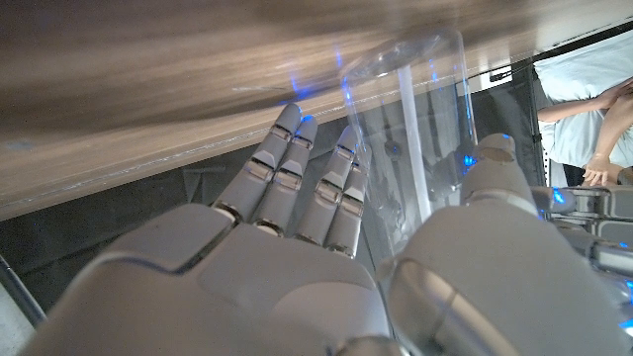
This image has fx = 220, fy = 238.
**Question:** Where along the depth axis is the bottle at 423,129, counting from the camera?
**Answer:** 11.3 centimeters

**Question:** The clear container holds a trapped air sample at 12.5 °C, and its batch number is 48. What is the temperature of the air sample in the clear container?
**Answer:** The air sample in the clear container is at 12.5 °C.

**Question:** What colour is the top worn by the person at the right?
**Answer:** The person's top is white.

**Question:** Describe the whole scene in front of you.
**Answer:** Your silvery-grey robotic hand reaches up beside a clear, transparent container near the edge of a wooden surface. Dark fabric hangs behind it, and small blue glints show on the fingers and the container. At the right, part of another metallic hand is visible, along with a person in a white top whose arms and hands can be seen.

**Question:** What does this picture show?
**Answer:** It shows your grey robotic hand around a clear container beside a wooden surface, with a person in white partly visible in the background.

